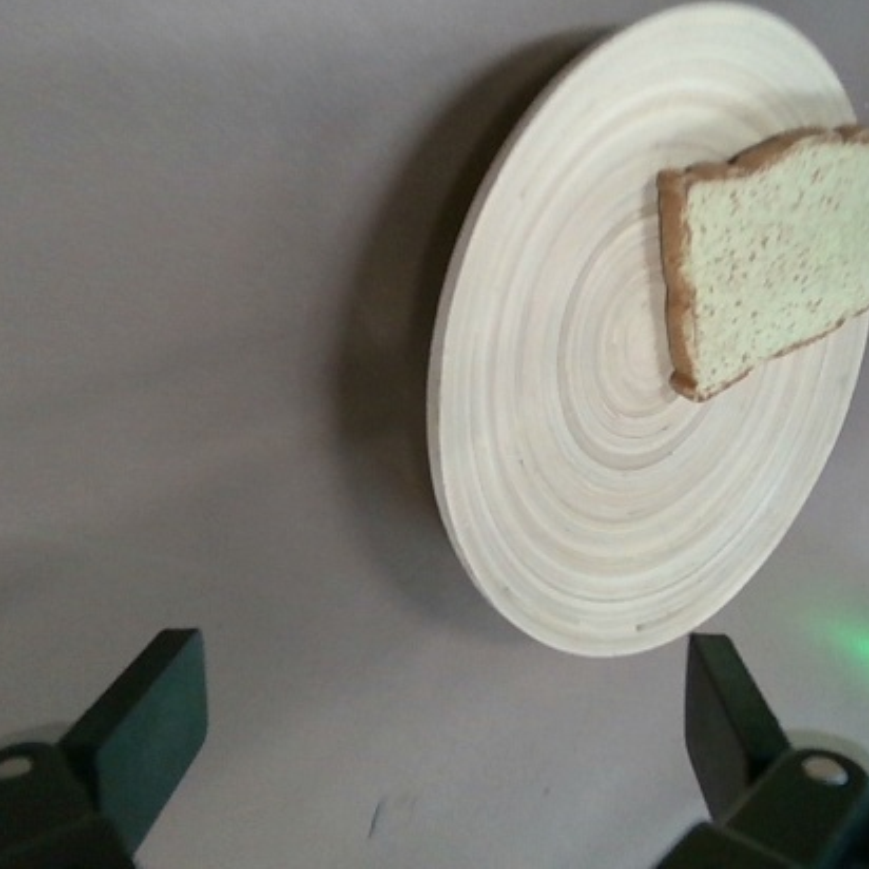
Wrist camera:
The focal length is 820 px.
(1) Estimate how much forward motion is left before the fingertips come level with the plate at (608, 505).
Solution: Still 23.6cm.
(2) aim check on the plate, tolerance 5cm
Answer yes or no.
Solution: no
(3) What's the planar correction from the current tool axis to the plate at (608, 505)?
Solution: The gripper should go 6.5cm right and 2.4cm down.
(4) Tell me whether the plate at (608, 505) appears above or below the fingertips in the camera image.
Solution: The plate at (608, 505) appears above the fingertips in the camera image.
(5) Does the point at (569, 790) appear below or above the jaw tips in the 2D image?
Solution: The point at (569, 790) appears below the jaw tips in the 2D image.
